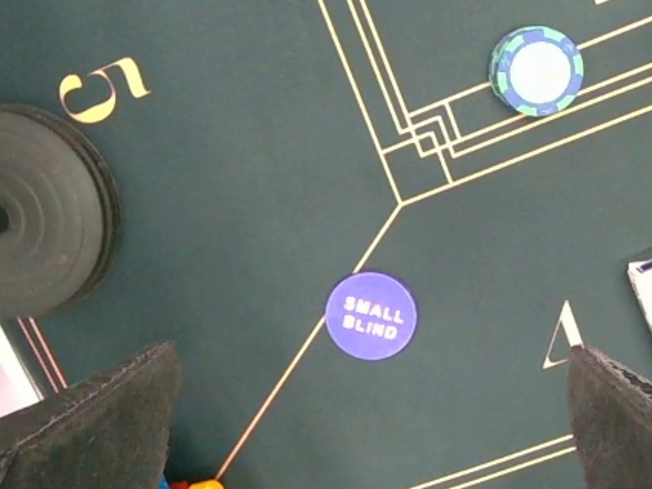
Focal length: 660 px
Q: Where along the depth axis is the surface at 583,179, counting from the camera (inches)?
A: 12.5 in
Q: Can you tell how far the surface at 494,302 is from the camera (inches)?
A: 13.2 in
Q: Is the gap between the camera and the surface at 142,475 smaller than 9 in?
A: yes
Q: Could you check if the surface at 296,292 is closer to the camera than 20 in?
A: yes
